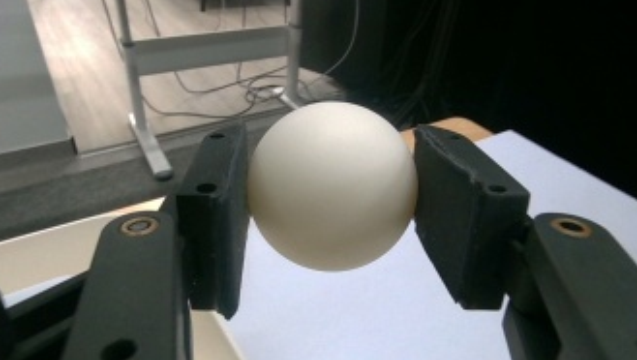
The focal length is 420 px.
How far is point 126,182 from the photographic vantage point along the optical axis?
1616mm

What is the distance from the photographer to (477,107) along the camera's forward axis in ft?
5.39

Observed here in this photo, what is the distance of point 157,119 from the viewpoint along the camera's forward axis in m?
2.02

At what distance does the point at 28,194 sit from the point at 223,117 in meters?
0.93

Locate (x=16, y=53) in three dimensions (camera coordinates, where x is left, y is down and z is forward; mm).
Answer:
(1062, -446, 1443)

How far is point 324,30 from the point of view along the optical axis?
2176 mm

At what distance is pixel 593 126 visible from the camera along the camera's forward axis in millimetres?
1264

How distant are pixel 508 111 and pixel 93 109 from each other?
73.95 inches

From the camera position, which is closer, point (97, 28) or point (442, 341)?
point (442, 341)

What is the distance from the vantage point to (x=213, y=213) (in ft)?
0.26

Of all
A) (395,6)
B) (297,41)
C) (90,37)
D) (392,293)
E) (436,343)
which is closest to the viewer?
(436,343)

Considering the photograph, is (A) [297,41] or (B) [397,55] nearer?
(B) [397,55]

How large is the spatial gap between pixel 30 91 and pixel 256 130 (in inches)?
36.62

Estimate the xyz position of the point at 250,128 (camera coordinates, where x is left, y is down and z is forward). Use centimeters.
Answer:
(33.2, -25.0, 205.2)

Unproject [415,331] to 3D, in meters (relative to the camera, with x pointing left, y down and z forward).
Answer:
(-0.086, 0.136, 0.373)

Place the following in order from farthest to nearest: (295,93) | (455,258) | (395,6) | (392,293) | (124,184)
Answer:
(295,93) → (395,6) → (124,184) → (392,293) → (455,258)

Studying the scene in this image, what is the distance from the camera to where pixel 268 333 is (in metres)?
0.36

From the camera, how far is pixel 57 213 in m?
1.44

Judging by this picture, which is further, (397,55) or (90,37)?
(90,37)

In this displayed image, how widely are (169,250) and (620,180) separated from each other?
1.46m

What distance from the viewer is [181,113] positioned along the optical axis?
6.876 feet

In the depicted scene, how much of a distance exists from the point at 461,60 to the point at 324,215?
66.39 inches

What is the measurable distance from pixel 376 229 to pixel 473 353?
315mm
